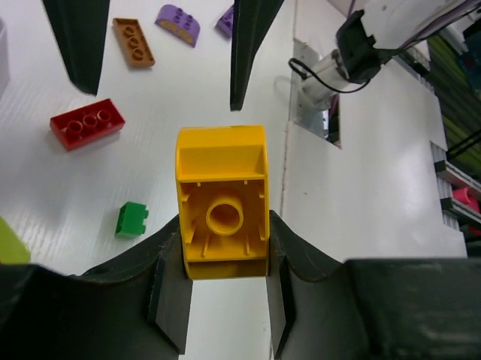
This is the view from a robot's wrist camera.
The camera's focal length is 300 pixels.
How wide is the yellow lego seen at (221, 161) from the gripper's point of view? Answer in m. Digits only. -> 0.03
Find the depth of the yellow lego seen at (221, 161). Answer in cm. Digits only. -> 10
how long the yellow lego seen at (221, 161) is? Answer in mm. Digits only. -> 57
